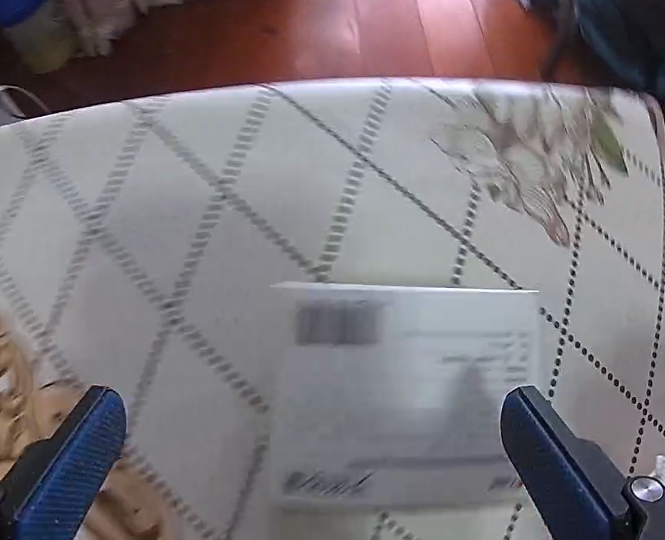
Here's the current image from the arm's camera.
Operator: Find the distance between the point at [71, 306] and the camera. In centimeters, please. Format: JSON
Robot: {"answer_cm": 20.5}
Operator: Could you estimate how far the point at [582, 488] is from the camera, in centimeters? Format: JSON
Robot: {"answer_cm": 7.2}
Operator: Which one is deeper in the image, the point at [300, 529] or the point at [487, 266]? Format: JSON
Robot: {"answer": "point at [487, 266]"}
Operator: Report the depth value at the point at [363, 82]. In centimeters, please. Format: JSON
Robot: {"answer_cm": 24.3}
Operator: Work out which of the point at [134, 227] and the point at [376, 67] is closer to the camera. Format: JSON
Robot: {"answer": "point at [134, 227]"}
